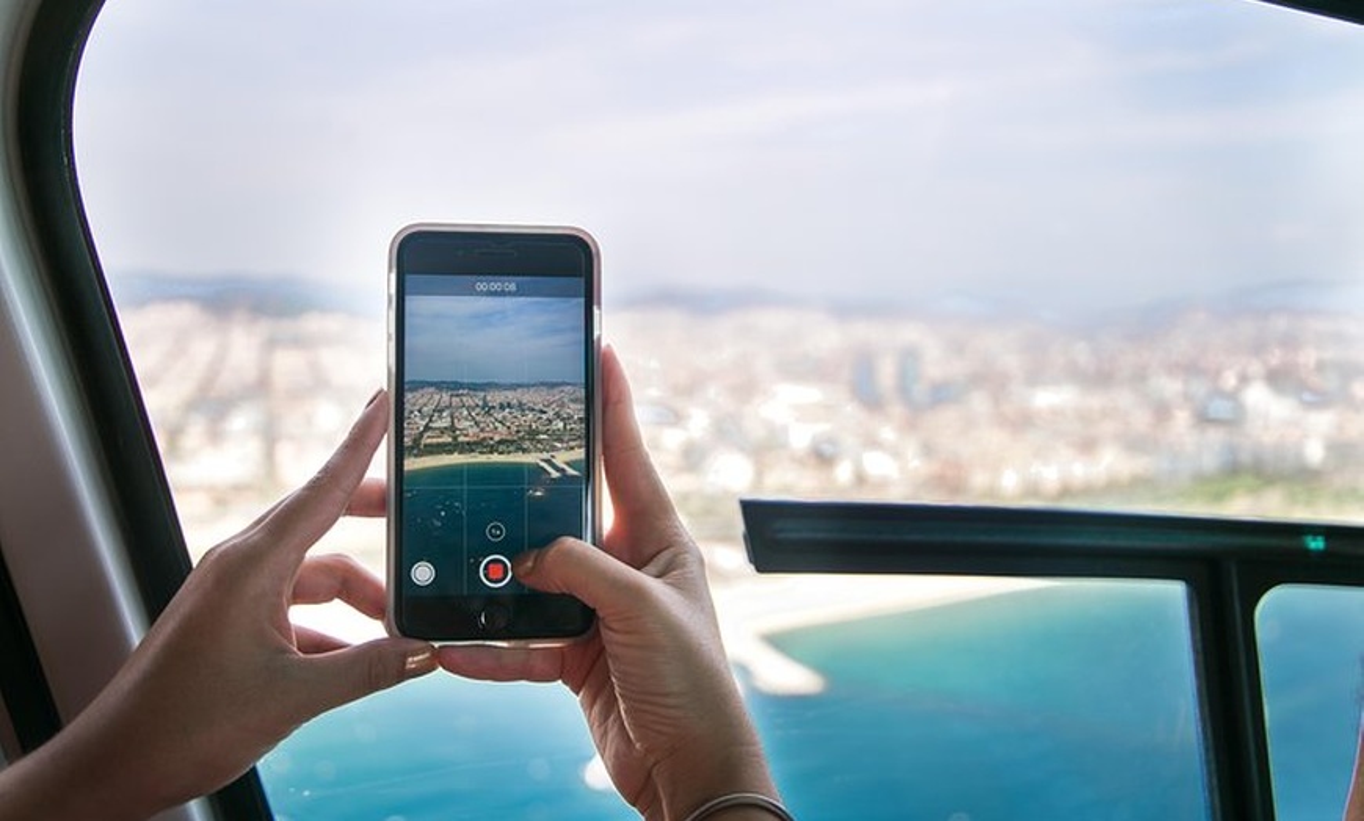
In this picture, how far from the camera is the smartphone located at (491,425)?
69.1 centimeters

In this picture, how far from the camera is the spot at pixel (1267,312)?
98.1 centimeters

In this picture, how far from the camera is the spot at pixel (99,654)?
77.0 centimeters

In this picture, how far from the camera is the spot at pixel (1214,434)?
97.2 centimeters

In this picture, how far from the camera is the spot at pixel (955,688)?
94.5 centimeters

